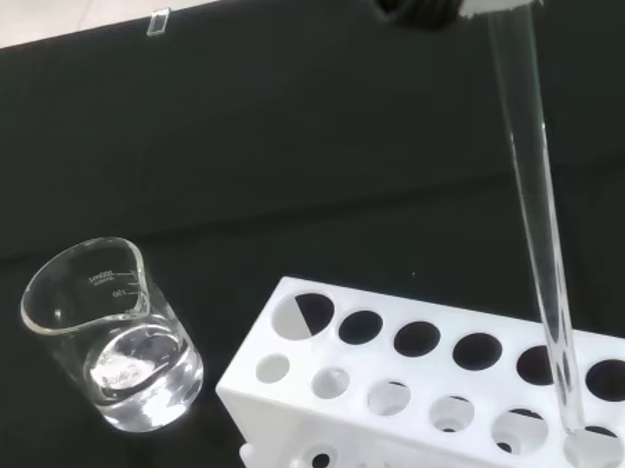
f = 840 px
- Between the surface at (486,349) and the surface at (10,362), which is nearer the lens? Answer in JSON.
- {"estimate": "surface at (486,349)"}
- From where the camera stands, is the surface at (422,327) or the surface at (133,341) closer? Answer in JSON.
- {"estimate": "surface at (422,327)"}
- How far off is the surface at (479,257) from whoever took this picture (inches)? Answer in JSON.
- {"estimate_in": 20.5}
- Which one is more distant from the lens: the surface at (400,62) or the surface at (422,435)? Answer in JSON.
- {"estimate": "surface at (400,62)"}
